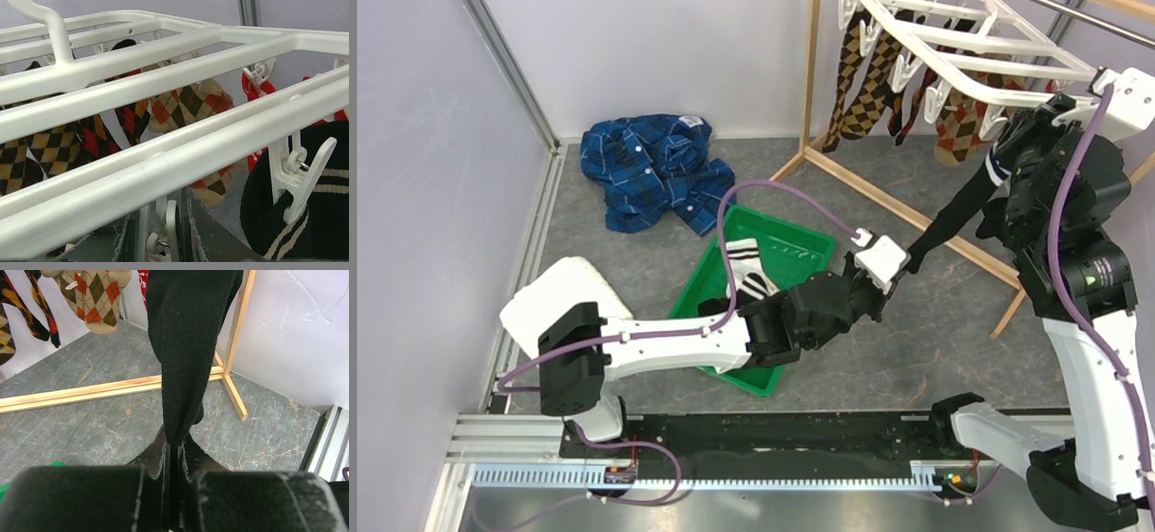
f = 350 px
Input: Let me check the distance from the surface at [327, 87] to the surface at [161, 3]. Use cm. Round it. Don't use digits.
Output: fifty-one centimetres
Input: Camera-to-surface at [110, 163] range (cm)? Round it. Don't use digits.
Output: eleven centimetres
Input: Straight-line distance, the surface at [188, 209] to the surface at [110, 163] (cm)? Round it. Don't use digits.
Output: three centimetres
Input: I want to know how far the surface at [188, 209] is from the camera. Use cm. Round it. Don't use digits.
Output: eleven centimetres
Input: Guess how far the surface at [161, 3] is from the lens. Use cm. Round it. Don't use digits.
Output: sixty-two centimetres
